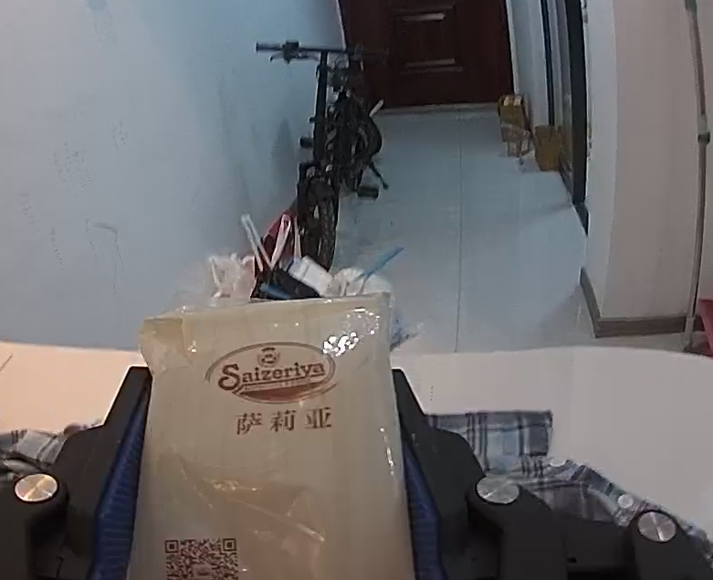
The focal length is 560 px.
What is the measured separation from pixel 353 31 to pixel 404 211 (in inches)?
75.73

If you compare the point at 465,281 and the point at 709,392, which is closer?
the point at 709,392

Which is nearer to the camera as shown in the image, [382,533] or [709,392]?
[382,533]

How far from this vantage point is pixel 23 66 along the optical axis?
94.4cm

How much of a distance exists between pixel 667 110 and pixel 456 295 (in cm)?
98.3

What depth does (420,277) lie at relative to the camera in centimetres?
210.7

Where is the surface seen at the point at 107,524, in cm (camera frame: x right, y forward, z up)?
(-3.5, 7.3, -3.6)

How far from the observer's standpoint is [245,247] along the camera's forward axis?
82.79 inches

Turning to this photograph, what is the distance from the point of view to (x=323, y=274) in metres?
1.95

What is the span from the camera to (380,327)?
11.0cm

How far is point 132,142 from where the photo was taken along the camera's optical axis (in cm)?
136.4

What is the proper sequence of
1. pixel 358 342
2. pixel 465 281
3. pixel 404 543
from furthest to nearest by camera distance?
pixel 465 281 > pixel 358 342 > pixel 404 543

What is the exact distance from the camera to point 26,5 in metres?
0.92

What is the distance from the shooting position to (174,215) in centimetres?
159.5

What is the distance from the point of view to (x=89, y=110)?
1178 millimetres

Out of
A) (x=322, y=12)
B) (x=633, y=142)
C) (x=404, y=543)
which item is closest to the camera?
(x=404, y=543)

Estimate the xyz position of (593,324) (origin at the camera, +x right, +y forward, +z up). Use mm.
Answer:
(776, 1713, -124)

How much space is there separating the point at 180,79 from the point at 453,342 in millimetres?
1195

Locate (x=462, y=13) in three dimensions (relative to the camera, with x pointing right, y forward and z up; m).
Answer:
(0.818, 3.607, 1.924)

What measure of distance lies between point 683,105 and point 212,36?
1.55m

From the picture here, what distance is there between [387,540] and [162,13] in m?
1.74

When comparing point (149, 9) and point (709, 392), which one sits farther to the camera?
point (149, 9)

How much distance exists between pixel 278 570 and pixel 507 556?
37 millimetres
